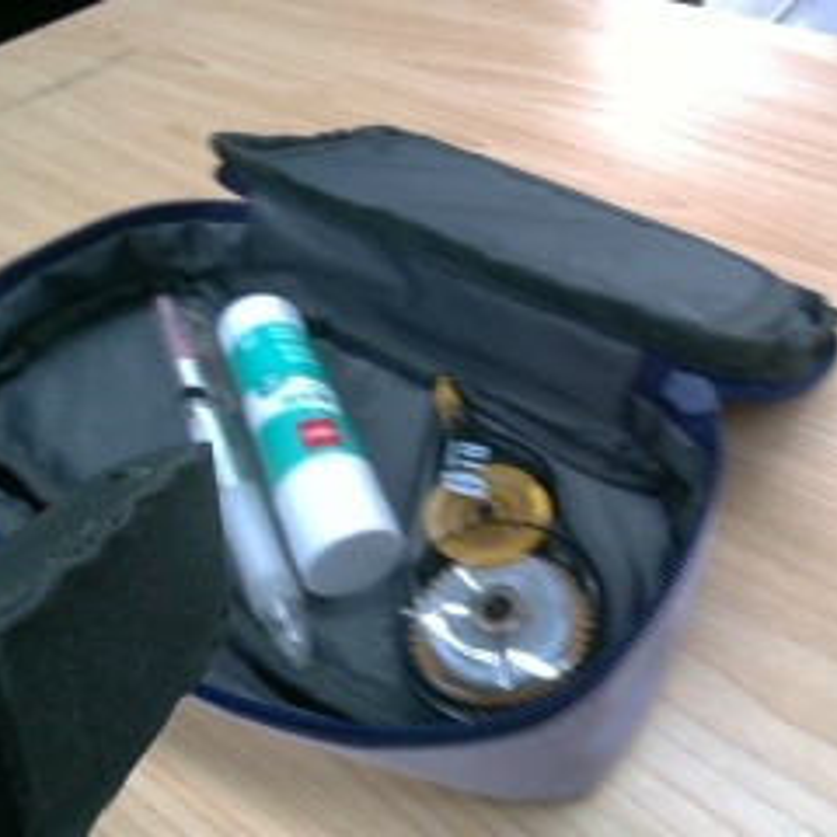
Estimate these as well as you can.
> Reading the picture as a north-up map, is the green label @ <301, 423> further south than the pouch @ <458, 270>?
yes
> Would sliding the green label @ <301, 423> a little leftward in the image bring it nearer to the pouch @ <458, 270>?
no
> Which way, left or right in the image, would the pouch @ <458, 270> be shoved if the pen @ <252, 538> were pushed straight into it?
right
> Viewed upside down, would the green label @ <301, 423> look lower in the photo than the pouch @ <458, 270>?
no
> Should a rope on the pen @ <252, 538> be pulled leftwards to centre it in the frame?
no
